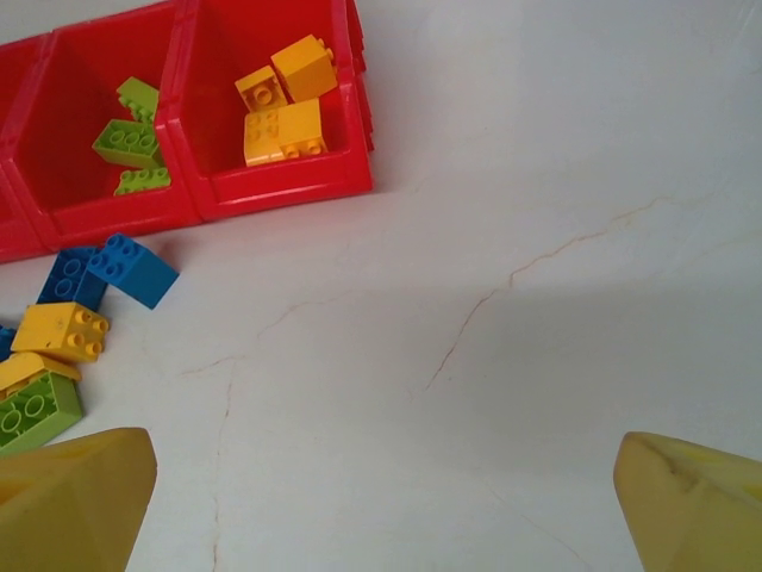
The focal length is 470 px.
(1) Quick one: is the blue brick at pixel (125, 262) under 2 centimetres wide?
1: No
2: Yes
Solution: 1
